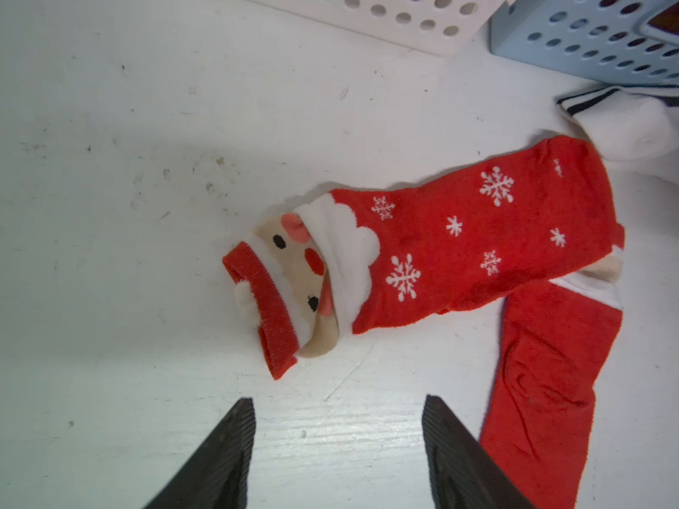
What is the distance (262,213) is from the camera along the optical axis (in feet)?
0.525

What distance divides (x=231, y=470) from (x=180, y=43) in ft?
0.614

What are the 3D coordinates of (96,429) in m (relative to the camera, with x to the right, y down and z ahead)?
(-0.117, 0.079, 0.139)

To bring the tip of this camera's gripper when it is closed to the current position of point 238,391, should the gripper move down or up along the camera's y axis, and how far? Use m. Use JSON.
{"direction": "down", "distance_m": 0.019}

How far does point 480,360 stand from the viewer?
0.185 m

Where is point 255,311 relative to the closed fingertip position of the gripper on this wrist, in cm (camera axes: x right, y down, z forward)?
(-4.5, -2.1, 5.4)

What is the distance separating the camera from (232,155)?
6.18 inches

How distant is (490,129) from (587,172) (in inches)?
2.70

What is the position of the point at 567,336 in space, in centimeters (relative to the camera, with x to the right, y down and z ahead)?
(15.5, 5.2, 19.4)

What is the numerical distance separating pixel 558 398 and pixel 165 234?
9.95 inches

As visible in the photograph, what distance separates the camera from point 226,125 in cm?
15.7

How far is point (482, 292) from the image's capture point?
0.581ft

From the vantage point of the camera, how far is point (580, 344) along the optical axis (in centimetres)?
19.5

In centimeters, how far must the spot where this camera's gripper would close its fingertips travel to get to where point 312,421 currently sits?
7.7

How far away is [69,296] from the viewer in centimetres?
13.8

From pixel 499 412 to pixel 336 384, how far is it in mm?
107

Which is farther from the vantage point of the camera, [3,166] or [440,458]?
[3,166]

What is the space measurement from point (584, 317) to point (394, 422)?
0.146 meters

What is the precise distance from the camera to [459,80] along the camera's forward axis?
0.190m

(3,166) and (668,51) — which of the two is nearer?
(3,166)

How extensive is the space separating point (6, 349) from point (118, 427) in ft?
0.198

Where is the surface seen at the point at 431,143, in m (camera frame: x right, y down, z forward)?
(0.060, -0.068, 0.184)

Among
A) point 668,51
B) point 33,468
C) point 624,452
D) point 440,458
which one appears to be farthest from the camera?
point 624,452

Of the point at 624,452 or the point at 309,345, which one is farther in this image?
the point at 624,452

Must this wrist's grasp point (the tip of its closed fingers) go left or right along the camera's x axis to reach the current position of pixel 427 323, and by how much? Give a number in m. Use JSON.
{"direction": "right", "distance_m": 0.055}

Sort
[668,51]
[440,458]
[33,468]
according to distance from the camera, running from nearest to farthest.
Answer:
1. [440,458]
2. [33,468]
3. [668,51]

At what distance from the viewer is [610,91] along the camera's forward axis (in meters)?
0.193
